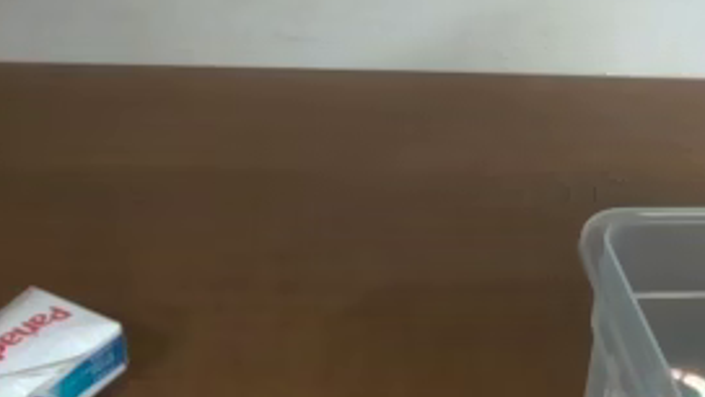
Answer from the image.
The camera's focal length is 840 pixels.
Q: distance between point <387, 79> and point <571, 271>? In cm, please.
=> 25.8 centimetres
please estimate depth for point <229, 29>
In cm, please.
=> 63.2 centimetres
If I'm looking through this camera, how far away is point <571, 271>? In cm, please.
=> 42.4 centimetres
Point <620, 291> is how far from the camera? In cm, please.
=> 25.2 centimetres
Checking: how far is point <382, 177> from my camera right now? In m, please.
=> 0.503 metres
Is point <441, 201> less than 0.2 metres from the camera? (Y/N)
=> N
